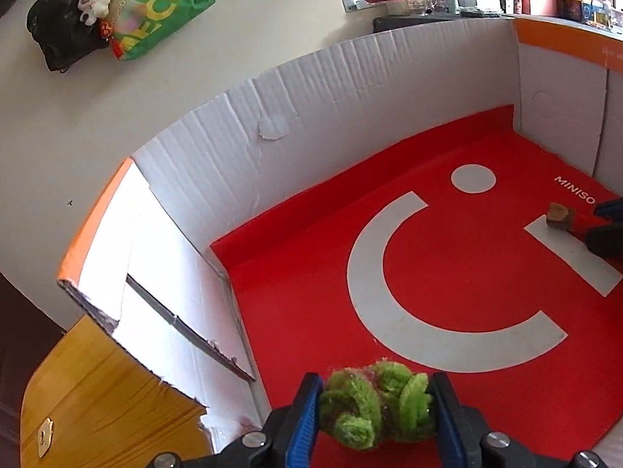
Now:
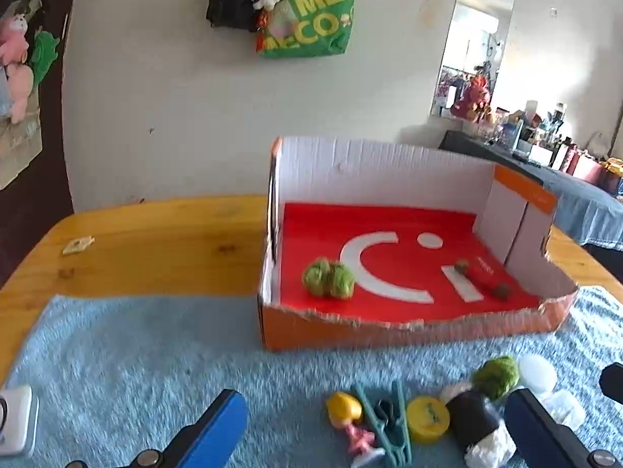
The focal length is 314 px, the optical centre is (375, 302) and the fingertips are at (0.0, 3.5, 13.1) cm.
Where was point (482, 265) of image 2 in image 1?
[574, 193]
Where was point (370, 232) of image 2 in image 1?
[375, 214]
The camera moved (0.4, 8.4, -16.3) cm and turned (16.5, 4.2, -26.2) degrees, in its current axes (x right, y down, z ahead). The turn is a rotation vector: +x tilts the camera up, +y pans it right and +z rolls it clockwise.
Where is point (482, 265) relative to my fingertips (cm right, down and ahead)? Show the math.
Same point in image 1: (574, 193)
Lens distortion: large, but it has little effect on this depth
With the camera's turn undone = (574, 193) rotated by (-16.5, -4.2, 26.2) degrees = (547, 374)
Parallax in y = 374 - 265 = 109 px
Pixels from centre = 374 - 302 = 72 px
Depth = (focal length · move down - pixels from centre · move ahead) / parallax = (314 · 8.4 - 72 · (-16.3)) / 109 = (2637.6 - (-1173.6)) / 109 = 3811.2 / 109 = 35.0 cm
Right of the camera ≈ 12.5 cm
Down from the camera ≈ -4.3 cm
Offset = (right, down, depth) - fingertips = (12.5, -4.3, 35.0) - (0.0, 3.5, 13.1) = (12.5, -7.8, 21.9) cm
Would the fingertips close on that exact spot? no
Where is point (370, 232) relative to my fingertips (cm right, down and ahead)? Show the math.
Same point in image 1: (375, 214)
Lens distortion: small
With the camera's turn undone = (375, 214) rotated by (-16.5, -4.2, 26.2) degrees = (370, 307)
Parallax in y = 307 - 232 = 75 px
Pixels from centre = 307 - 302 = 5 px
Depth = (focal length · move down - pixels from centre · move ahead) / parallax = (314 · 8.4 - 5 · (-16.3)) / 75 = (2637.6 - (-81.5)) / 75 = 2719.1 / 75 = 36.3 cm
Right of the camera = (x - centre x) · depth / focal length = (370 - 375) · 36.3 / 314 = -0.6 cm
Down from the camera = (y - centre y) · depth / focal length = (232 - 302) · 36.3 / 314 = -8.1 cm
Offset = (right, down, depth) - fingertips = (-0.6, -8.1, 36.3) - (0.0, 3.5, 13.1) = (-0.6, -11.6, 23.2) cm
Would the fingertips close on that exact spot? no
